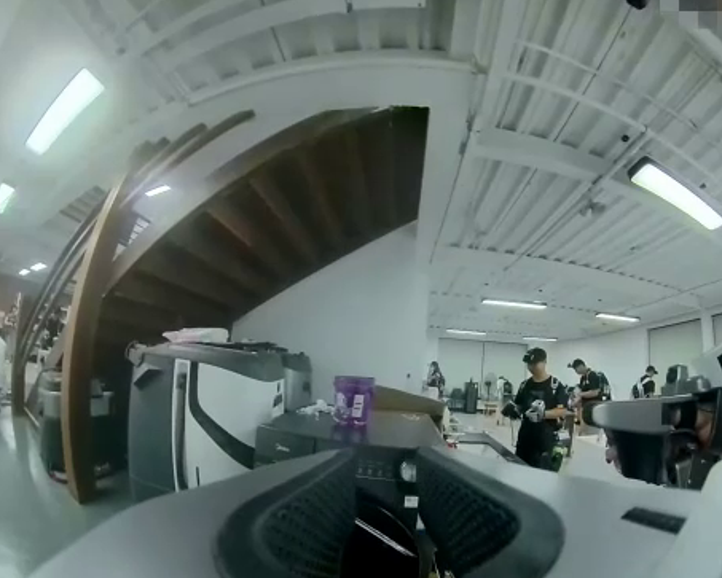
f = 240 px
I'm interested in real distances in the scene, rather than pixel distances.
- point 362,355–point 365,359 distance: 0.04 m
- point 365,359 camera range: 1.99 m
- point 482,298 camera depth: 3.91 m
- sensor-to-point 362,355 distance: 2.00 m
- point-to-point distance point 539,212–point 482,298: 2.18 m
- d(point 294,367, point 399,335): 0.94 m
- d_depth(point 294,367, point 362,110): 0.40 m
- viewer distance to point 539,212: 1.99 m
